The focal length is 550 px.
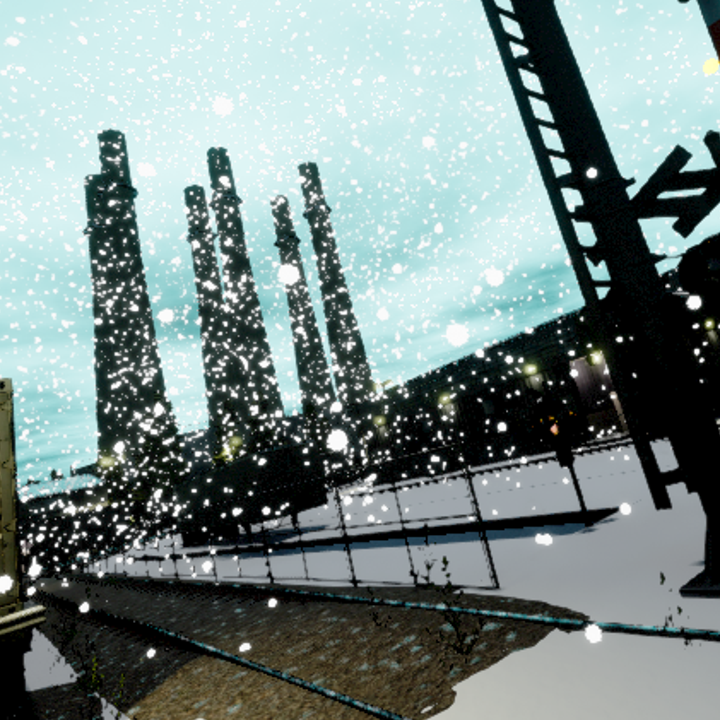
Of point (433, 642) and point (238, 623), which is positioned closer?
point (433, 642)

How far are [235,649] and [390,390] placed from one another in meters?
41.3

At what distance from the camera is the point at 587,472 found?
2139 centimetres

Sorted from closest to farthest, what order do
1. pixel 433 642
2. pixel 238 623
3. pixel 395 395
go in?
pixel 433 642
pixel 238 623
pixel 395 395

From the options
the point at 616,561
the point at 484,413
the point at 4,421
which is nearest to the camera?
the point at 4,421

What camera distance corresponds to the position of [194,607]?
43.5 feet

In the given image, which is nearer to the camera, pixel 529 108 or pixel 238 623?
pixel 529 108

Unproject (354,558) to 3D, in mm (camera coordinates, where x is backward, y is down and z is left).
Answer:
(-16788, 5687, 34)

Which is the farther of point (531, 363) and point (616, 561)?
point (531, 363)

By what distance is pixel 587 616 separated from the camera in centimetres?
597

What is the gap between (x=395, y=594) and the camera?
916 centimetres

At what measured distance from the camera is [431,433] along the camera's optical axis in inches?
1792

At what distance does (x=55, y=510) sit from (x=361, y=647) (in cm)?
7346

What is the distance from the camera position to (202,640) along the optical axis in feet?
32.1

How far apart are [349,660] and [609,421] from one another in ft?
105

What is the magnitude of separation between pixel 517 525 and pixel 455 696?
9.20 m

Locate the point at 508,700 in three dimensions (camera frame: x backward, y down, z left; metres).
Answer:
(-4.69, 2.74, -1.24)

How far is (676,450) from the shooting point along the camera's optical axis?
21.2 feet

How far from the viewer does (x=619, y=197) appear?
6.18 m

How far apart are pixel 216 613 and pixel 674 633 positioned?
9.40m

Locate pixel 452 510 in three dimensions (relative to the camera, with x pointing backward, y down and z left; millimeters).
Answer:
(-18498, 4867, -3156)

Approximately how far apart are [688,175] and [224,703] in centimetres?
869

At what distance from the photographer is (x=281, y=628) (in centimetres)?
903
